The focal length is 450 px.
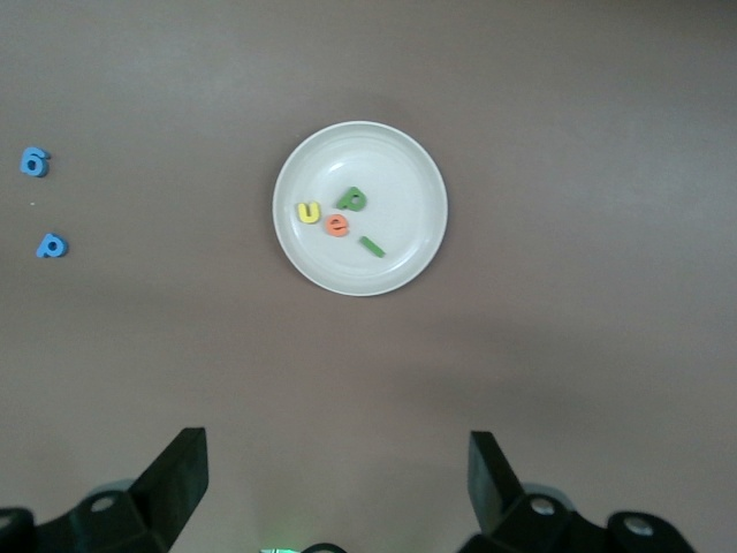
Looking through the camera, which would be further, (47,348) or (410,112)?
(47,348)

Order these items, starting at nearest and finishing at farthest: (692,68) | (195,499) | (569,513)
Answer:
(569,513), (195,499), (692,68)

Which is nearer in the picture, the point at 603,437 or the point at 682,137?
the point at 682,137

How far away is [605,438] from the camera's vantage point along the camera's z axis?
59.6 cm

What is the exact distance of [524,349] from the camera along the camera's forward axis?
0.57 metres

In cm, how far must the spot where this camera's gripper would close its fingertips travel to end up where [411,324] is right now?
40.3

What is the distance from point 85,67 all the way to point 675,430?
0.86 metres

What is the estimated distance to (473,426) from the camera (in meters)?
0.59

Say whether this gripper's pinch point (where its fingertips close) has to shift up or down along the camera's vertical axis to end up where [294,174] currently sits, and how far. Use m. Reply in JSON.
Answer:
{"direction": "up", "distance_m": 0.178}

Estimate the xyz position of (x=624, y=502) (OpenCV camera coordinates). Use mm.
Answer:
(353, 313, 615)

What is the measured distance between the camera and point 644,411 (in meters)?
0.59

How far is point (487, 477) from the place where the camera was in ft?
0.40

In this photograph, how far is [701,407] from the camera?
0.59m

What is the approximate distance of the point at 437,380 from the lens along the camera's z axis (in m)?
0.58

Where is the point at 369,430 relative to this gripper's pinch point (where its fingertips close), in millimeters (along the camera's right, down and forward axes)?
(8, 142, 426)

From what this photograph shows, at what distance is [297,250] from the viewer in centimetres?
52.7

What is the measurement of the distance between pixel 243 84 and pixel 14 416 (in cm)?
52.4

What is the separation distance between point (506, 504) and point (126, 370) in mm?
582

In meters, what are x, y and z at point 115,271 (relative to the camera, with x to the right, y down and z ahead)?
(-0.315, -0.009, 0.546)

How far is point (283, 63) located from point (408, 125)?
156mm

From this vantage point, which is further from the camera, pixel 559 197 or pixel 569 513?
pixel 559 197

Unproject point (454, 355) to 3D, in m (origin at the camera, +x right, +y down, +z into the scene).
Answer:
(0.106, 0.099, 0.570)

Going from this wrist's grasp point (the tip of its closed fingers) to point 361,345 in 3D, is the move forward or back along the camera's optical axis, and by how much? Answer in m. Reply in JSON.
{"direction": "forward", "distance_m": 0.403}

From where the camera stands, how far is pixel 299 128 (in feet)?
1.69

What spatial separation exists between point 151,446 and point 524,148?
612 mm

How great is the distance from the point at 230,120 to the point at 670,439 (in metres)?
0.70

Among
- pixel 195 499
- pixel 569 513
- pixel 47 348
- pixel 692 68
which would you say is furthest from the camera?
pixel 47 348
